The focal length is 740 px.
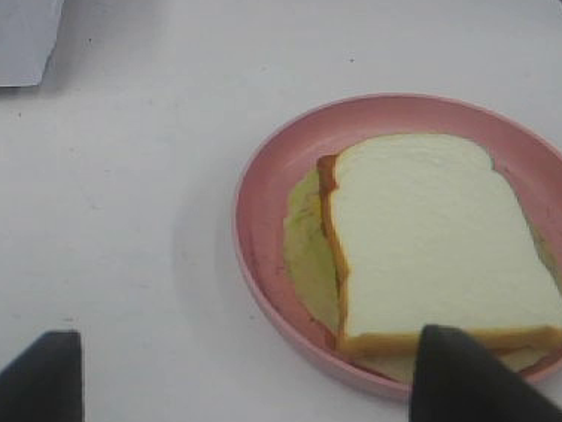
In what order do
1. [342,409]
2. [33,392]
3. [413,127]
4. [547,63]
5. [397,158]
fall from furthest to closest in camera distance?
[547,63] > [413,127] > [397,158] > [342,409] > [33,392]

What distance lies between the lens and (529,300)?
0.372m

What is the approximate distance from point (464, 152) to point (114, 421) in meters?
0.241

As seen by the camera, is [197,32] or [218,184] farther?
[197,32]

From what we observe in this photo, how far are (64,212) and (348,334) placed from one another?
0.202 meters

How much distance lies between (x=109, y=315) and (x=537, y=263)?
227 mm

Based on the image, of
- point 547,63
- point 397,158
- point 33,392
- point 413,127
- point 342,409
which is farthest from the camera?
point 547,63

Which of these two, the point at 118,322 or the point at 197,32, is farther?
the point at 197,32

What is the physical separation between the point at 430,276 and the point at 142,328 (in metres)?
0.154

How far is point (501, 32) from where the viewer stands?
58.0cm

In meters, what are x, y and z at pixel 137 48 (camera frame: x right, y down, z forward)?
(-0.110, -0.125, 0.564)

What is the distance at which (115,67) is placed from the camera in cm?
54.9

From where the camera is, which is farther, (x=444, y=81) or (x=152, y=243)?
(x=444, y=81)

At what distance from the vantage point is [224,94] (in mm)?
529

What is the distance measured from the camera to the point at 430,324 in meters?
0.346

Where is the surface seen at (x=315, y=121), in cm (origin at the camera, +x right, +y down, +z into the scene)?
(2.2, -5.7, 47.4)

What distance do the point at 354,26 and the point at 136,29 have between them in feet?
0.563

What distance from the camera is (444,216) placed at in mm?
400

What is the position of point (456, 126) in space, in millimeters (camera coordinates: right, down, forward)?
(113, -55, 482)

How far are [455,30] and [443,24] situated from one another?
1.1cm

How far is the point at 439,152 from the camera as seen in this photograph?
43.0cm

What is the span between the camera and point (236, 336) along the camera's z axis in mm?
397

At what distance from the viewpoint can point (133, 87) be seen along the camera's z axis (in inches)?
21.01
